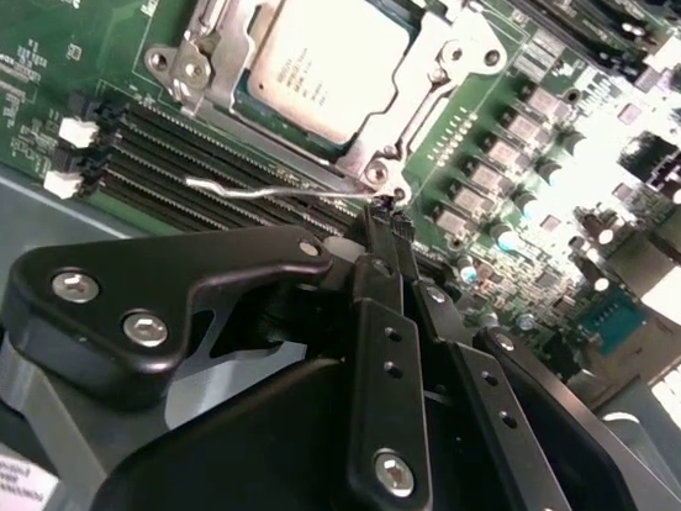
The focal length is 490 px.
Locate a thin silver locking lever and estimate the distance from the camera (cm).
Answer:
(259, 191), 18.2 cm

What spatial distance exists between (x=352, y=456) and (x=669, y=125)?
174 mm

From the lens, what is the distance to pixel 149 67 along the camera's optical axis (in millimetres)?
162

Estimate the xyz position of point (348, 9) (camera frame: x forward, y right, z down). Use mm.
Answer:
(147, 2, -74)

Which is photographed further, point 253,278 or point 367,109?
point 367,109

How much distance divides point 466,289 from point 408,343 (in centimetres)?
10.9

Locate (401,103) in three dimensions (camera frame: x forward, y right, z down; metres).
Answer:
(0.162, 0.020, -0.050)

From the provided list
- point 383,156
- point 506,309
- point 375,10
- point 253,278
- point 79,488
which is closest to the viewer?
point 79,488

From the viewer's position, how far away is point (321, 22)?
0.489ft

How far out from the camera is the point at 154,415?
0.071 meters

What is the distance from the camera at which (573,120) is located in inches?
6.73

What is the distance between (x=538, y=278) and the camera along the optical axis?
0.665ft

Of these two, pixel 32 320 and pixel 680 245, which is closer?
pixel 32 320

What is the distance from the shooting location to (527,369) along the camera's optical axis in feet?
0.358

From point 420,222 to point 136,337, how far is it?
138mm

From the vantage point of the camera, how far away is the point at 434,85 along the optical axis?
16.2cm

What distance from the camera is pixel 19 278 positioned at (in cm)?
6.9

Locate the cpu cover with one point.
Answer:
(437, 87)
